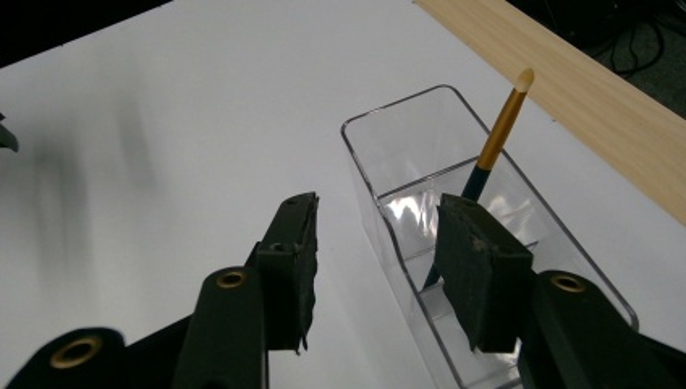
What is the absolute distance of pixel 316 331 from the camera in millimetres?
226

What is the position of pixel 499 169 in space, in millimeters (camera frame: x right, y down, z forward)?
(71, -11, 160)

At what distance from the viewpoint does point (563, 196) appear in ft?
0.824

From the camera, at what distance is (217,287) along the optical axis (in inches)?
2.60

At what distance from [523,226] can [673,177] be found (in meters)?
0.207

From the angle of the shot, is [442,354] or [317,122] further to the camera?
[317,122]

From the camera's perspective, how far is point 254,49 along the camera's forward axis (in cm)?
38.6

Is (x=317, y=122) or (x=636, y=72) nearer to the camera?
(x=317, y=122)

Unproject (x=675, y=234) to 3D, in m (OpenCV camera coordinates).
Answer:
(0.215, 0.026, 0.225)

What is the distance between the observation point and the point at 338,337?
221mm

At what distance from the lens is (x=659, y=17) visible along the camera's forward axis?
1445 mm

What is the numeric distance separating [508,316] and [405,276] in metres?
0.077

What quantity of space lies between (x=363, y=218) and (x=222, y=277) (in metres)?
0.170

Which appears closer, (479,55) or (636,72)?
(479,55)

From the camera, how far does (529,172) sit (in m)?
0.265

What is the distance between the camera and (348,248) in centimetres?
25.1

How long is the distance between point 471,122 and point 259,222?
0.174 m

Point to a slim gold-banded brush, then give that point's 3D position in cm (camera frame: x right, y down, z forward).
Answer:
(494, 138), at (6.5, -2.4, 15.0)
